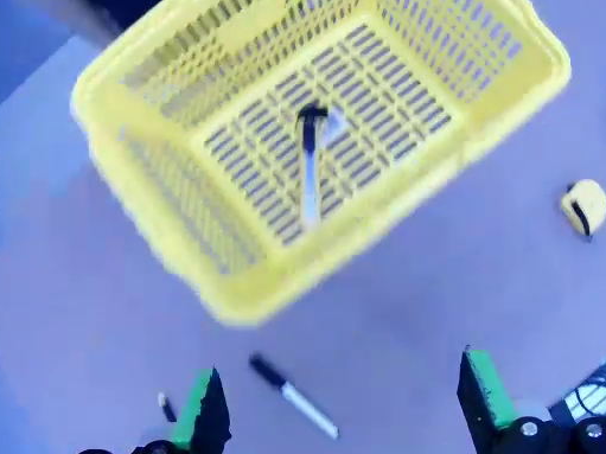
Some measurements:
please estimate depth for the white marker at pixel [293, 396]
Close to 472 millimetres.

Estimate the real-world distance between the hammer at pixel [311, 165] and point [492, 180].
That's roughly 213 millimetres.

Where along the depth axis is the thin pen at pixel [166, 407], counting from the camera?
Somewhere near 492 millimetres.

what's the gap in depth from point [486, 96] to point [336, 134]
Roughly 82 millimetres farther from the camera.

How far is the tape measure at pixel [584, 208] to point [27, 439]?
Approximately 2061 millimetres.

